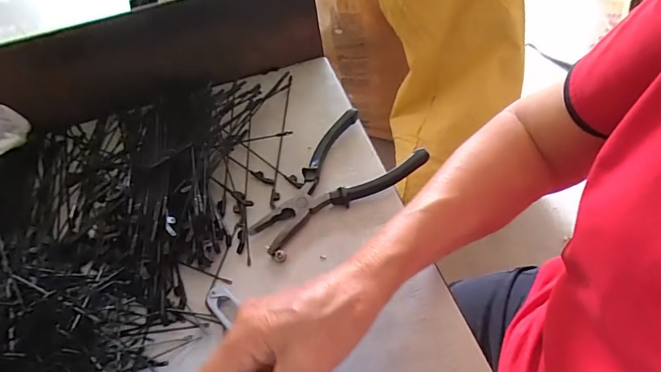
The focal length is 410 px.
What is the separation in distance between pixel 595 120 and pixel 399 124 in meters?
0.982

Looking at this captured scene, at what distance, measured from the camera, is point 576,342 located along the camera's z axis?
0.272 m

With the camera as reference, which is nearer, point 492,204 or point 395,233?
point 395,233

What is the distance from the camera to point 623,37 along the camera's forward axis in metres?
0.254

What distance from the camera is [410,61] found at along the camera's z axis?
1015 mm

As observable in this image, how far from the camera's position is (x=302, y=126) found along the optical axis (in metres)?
0.452

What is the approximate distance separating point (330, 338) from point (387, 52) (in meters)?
1.020

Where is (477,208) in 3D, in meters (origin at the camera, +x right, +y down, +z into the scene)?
(0.108, 0.016, 0.301)

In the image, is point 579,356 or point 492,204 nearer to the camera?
point 579,356

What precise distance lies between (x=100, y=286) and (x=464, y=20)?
90.1 cm

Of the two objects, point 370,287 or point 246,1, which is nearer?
point 370,287

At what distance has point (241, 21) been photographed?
1.660 ft

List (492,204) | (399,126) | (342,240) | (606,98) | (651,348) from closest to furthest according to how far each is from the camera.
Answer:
(651,348)
(606,98)
(492,204)
(342,240)
(399,126)

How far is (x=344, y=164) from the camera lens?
424mm

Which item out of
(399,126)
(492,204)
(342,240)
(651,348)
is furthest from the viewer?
(399,126)

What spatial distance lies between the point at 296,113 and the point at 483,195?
243 millimetres

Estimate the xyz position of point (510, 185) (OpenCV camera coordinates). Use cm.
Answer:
(14.1, 0.0, 31.9)

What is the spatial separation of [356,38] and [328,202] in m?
0.807

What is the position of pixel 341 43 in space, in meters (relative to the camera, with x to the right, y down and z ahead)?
(0.030, -0.383, 1.096)

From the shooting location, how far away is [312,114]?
1.530ft

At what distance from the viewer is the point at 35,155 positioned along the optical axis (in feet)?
1.522

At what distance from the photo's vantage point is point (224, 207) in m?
0.399

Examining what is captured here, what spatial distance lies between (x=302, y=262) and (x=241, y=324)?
128 millimetres
